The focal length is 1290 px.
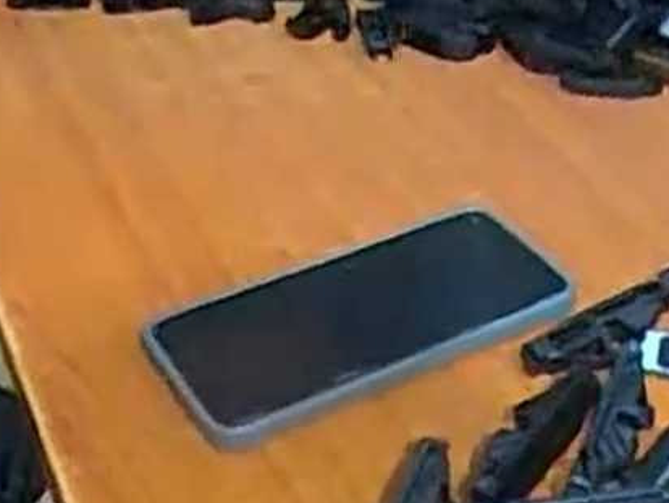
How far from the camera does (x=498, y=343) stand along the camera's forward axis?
0.52 m

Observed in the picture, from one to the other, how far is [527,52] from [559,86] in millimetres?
36

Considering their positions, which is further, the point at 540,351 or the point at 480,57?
the point at 480,57

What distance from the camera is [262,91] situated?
2.312 feet

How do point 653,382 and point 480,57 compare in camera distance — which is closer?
point 653,382

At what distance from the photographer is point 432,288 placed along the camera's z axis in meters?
0.54

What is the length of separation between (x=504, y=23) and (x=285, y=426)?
335 mm

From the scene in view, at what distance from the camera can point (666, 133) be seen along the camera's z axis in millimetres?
661

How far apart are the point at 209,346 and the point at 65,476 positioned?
8.3 cm

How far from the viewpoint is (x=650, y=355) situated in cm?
49.8

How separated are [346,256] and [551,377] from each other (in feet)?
0.36

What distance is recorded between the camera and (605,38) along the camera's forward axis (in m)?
0.71

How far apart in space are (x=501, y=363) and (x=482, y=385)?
1.4 cm

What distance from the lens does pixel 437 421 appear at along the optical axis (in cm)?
48.6

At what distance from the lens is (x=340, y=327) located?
521mm

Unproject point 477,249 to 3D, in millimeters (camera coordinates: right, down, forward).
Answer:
(62, -1, 555)

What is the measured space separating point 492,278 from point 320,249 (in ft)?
0.26

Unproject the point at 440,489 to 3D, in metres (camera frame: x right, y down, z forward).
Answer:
(0.036, 0.080, 0.436)

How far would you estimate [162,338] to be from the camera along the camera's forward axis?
20.47 inches

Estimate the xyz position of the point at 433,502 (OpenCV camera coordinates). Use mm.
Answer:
(33, 83, 431)
